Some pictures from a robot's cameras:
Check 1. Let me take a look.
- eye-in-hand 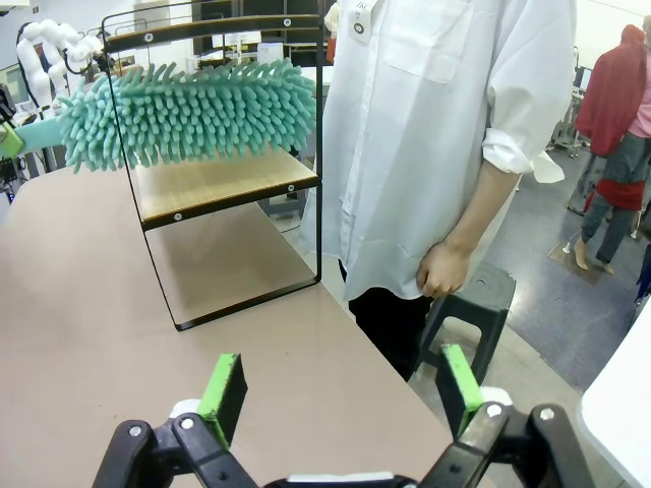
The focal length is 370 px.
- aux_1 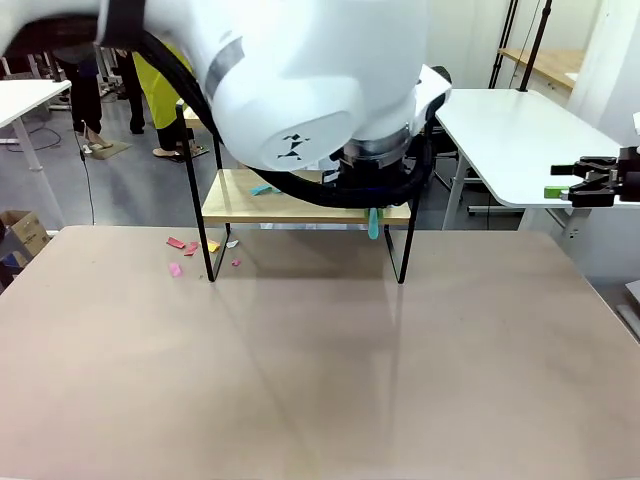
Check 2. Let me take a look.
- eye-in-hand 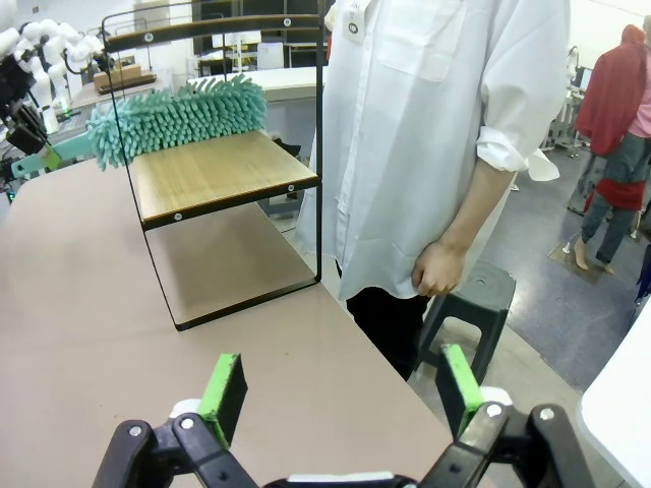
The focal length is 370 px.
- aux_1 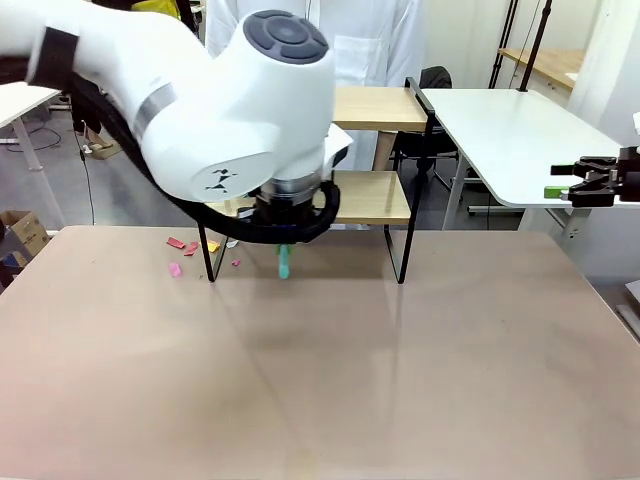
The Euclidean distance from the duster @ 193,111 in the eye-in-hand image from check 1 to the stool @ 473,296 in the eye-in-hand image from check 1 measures 43.7 in.
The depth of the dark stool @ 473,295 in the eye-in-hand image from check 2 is 47.5 in.
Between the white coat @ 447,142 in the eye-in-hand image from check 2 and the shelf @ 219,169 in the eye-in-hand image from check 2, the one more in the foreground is the shelf.
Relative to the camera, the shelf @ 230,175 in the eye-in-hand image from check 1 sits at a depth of 17.0 in.
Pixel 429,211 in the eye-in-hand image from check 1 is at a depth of 22.7 in.
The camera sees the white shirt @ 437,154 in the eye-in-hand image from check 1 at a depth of 20.5 in.
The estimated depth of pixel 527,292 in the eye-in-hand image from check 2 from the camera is 70.2 in.
